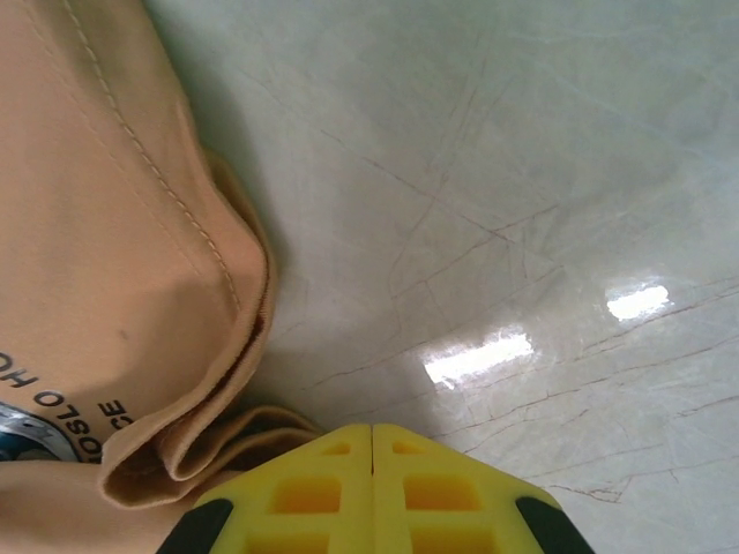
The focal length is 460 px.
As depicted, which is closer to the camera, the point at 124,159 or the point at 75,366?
the point at 124,159

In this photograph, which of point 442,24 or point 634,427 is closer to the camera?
point 442,24

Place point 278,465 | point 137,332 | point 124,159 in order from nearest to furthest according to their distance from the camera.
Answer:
point 278,465 < point 124,159 < point 137,332

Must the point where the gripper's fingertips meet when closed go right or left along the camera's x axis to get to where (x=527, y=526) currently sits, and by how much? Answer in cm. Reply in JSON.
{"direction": "right", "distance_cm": 1.9}

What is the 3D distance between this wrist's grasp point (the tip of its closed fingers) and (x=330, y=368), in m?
0.026

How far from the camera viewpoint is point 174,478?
0.109 meters

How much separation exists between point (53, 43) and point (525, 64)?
86 mm

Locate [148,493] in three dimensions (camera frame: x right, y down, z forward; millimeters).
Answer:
(-55, 54, 114)

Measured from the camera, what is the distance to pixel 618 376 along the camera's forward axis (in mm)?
101

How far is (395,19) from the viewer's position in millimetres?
79

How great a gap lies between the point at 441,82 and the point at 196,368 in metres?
0.095

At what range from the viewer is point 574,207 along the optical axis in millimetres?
87

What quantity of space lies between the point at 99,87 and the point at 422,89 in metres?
0.063

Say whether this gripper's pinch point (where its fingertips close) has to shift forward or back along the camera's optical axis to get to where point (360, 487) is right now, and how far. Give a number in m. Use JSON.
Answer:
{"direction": "back", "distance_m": 0.027}

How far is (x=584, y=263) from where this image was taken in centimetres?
9.2

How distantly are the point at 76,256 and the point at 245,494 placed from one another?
82 millimetres

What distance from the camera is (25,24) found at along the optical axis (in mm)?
82

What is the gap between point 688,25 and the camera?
7.3cm

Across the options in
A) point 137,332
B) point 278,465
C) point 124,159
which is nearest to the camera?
point 278,465

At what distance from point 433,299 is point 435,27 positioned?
0.174 feet

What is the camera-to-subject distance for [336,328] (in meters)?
0.107

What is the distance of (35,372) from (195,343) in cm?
4.8

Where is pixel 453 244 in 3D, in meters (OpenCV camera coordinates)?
(0.018, -0.007, 0.094)

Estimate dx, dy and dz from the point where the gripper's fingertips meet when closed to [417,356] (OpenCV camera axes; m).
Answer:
(0.011, -0.017, 0.014)

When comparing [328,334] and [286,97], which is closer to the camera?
[286,97]

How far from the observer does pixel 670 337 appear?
0.313ft

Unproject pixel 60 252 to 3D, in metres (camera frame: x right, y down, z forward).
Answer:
(-0.076, -0.007, 0.113)
